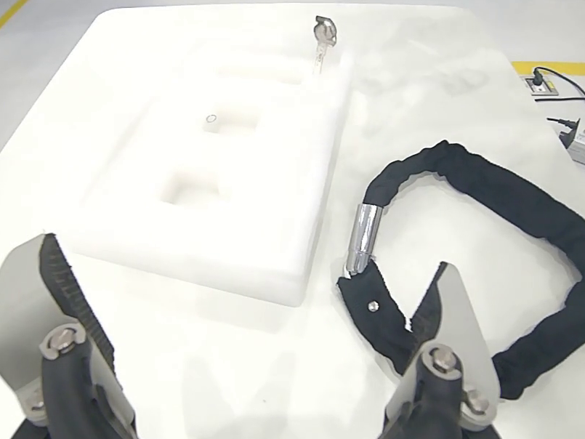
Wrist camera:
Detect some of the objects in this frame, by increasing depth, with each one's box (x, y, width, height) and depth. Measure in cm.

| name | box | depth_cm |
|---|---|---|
| white foam block | [62, 14, 290, 292] | 28.5 |
| silver key | [313, 15, 24, 59] | 36.7 |
| power socket | [522, 76, 38, 21] | 133.6 |

